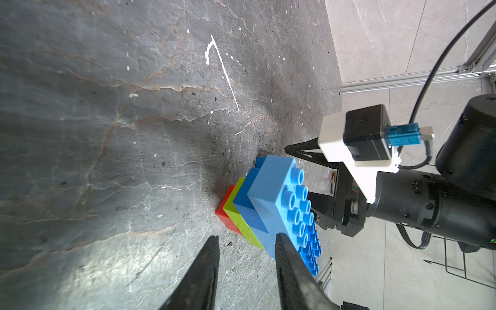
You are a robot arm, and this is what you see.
Along the approach vector, what's the offset from the TCP to the lime-green brick in cm? Reply in plain English.
4.0 centimeters ahead.

The lime-green brick, left of the hand or right of it? Reply in plain English.
Left, I think.

